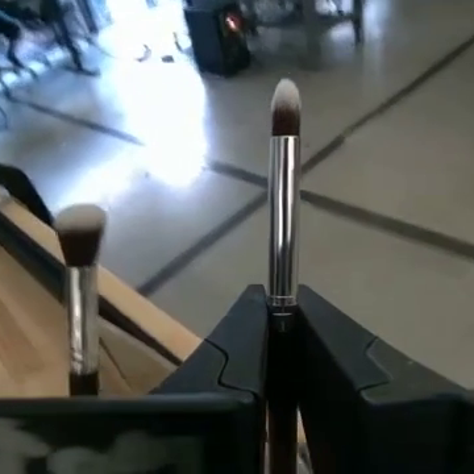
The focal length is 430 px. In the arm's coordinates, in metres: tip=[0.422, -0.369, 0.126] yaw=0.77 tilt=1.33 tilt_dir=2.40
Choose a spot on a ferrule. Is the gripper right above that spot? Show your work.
Ferrule: at (283, 237)
Spot straight below the gripper: (285, 306)
Gap right in the image: about 0.002 m
Gap up in the image: about -0.001 m
Image right, in the arm's axes = (cos(yaw), sin(yaw)) = (cos(0.77), sin(0.77)) = (0.718, 0.696)
Image up, in the arm's axes = (-sin(yaw), cos(yaw)) = (-0.696, 0.718)
Move = gap right * image right + gap up * image up = 0.002 * (0.718, 0.696) + (-0.001) * (-0.696, 0.718) = (0.002, 0.001) m
New position = tip + move = (0.422, -0.369) + (0.002, 0.001) = (0.424, -0.368) m
Distance to move = sqrt(0.002^2 + 0.001^2) = 0.002 m
Lined up (within 0.02 m)? 0.002 < 0.02, so yes
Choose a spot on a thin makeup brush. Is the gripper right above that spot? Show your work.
Thin makeup brush: at (283, 211)
Spot straight below the gripper: (285, 306)
Gap right in the image: about 0.004 m
Gap up in the image: about 0.003 m
Image right, in the arm's axes = (cos(yaw), sin(yaw)) = (cos(0.77), sin(0.77)) = (0.718, 0.696)
Image up, in the arm's axes = (-sin(yaw), cos(yaw)) = (-0.696, 0.718)
Move = gap right * image right + gap up * image up = 0.004 * (0.718, 0.696) + 0.003 * (-0.696, 0.718) = (0.001, 0.005) m
New position = tip + move = (0.422, -0.369) + (0.001, 0.005) = (0.423, -0.364) m
Distance to move = sqrt(0.001^2 + 0.005^2) = 0.005 m
Lined up (within 0.02 m)? 0.005 < 0.02, so yes
